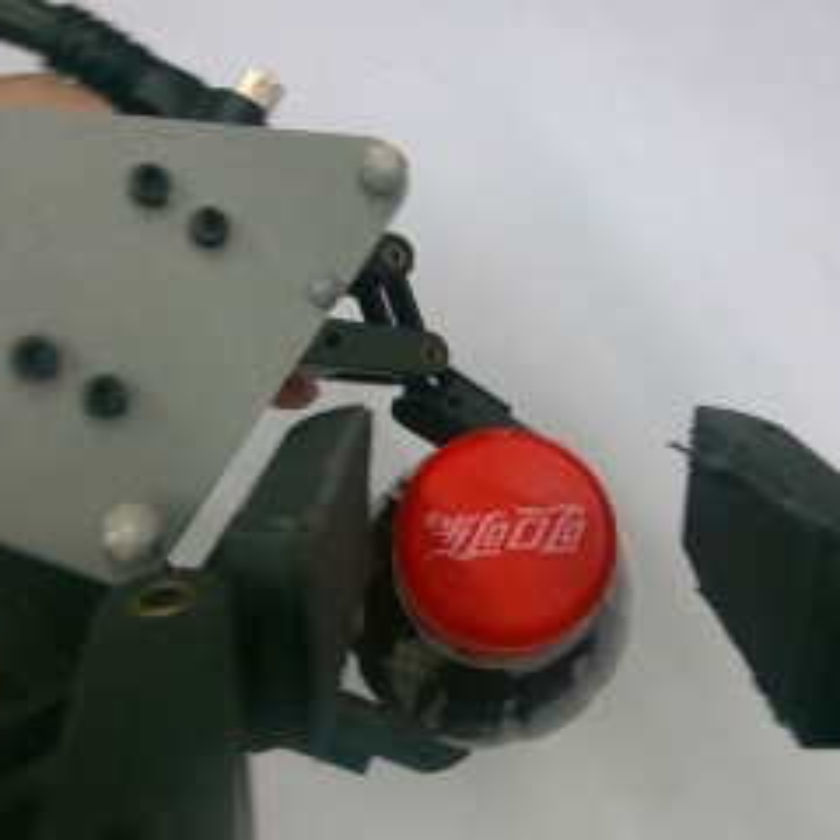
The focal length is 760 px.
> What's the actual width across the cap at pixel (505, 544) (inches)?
1.0 inches
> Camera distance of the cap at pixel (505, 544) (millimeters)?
88 millimeters
